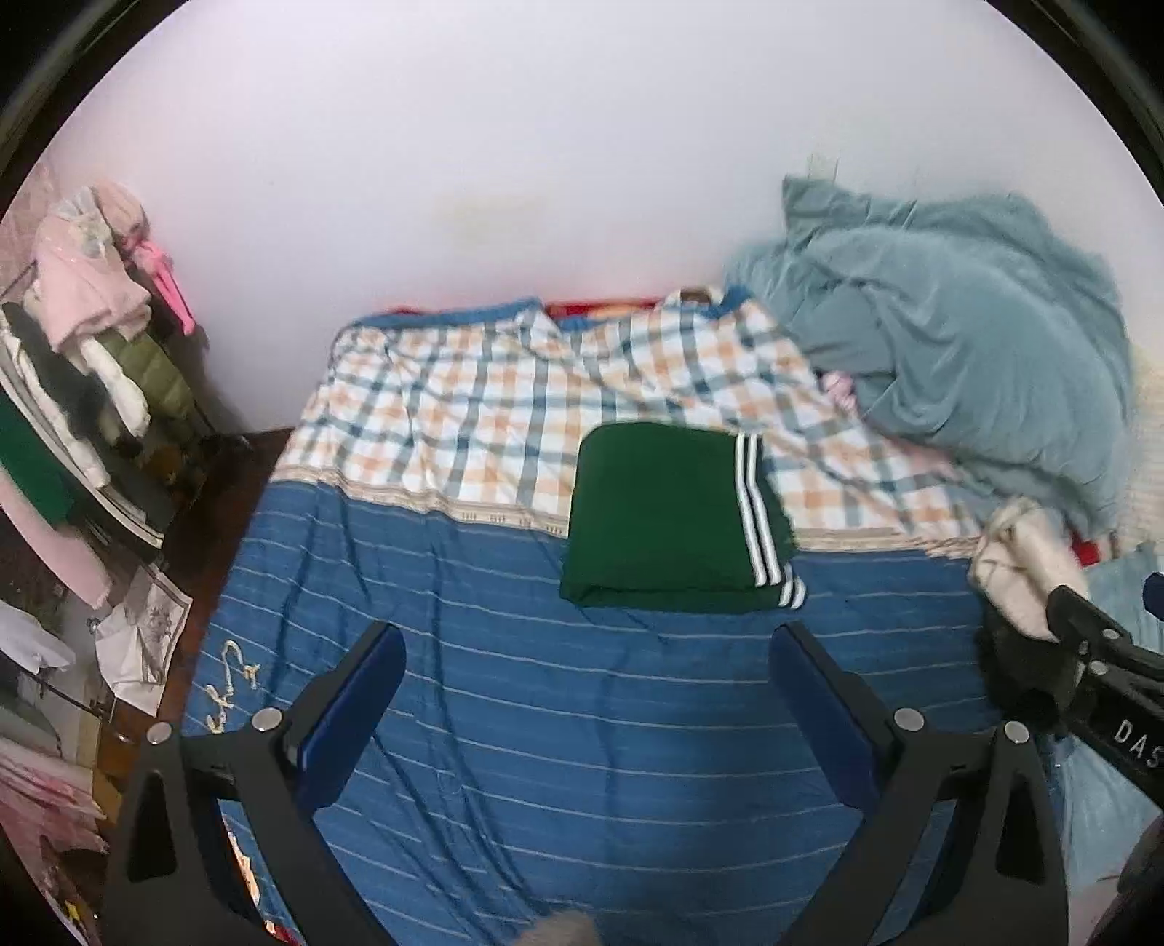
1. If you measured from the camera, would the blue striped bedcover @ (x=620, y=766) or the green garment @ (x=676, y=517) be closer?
The blue striped bedcover is nearer.
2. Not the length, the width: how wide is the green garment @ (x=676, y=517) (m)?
Looks like 0.323 m.
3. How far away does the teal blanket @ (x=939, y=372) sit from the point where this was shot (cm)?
About 52.2 cm.
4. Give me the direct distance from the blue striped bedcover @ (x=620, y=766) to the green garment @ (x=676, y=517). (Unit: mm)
It's about 344 mm.
